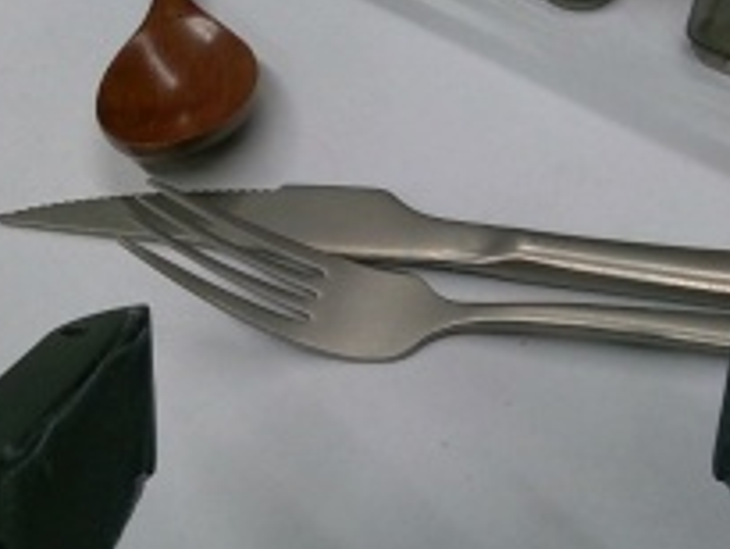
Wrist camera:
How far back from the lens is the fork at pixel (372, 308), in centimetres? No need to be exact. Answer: 16 centimetres
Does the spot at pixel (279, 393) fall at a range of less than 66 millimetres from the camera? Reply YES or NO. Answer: NO
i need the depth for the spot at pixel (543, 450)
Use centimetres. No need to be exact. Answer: 13 centimetres
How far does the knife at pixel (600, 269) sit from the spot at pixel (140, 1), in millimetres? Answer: 173 millimetres
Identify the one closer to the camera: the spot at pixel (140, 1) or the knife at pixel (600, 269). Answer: The knife at pixel (600, 269)
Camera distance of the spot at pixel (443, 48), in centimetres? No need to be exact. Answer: 21 centimetres
